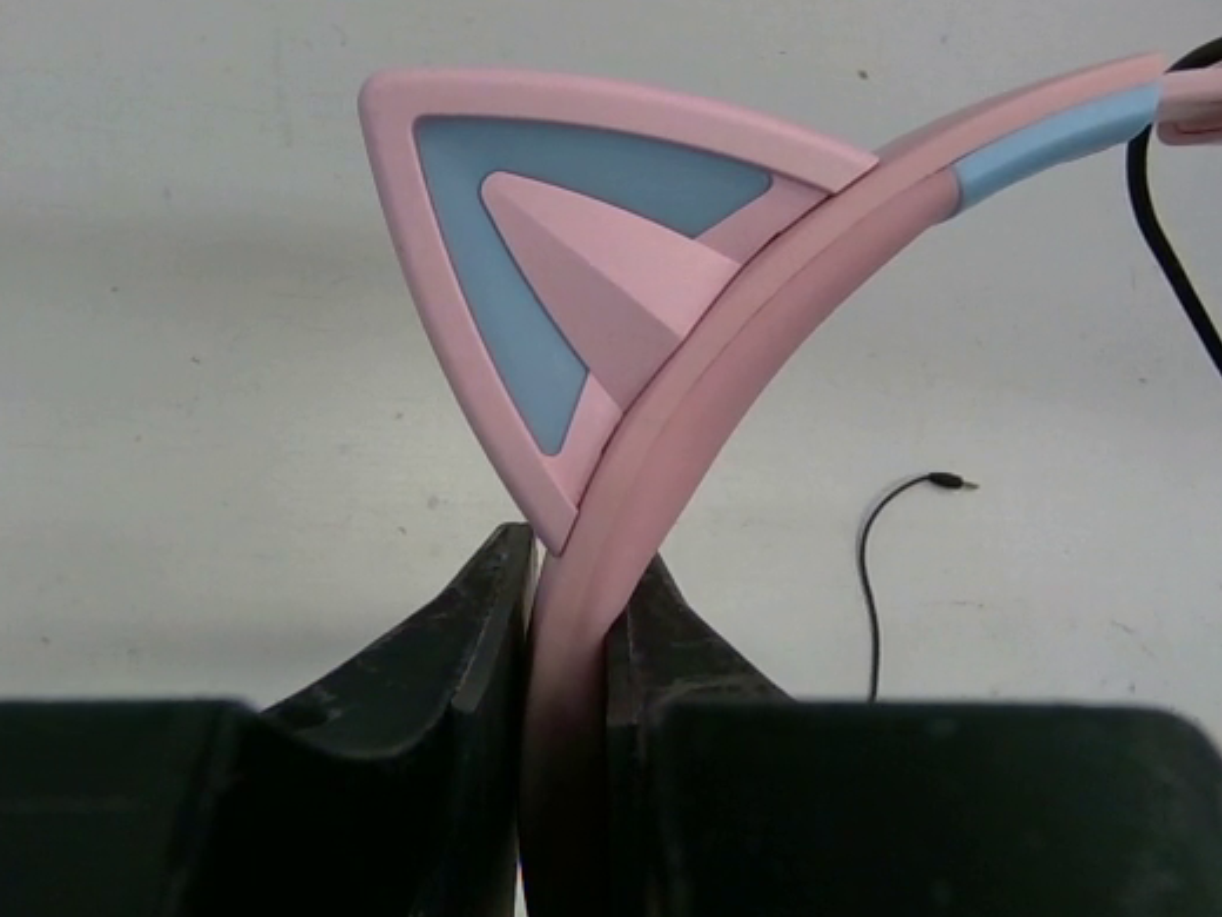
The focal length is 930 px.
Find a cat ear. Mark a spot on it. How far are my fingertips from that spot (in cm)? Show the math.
Where the fingertips would meet: at (576, 547), depth ~ 14.9 cm
Cat ear: at (572, 217), depth ~ 9.7 cm
Forward = object depth - fingertip depth = 9.7 - 14.9 = -5.2 cm
Right of the fingertips ~ 0.1 cm
Down from the fingertips ~ -4.0 cm
Total distance = sqrt(forward**2 + right**2 + down**2) = sqrt((-5.2)**2 + 0.1**2 + (-4.0)**2) = 6.6 cm
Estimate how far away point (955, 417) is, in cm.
54.6
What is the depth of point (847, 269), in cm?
9.7
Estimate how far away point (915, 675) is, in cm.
50.7
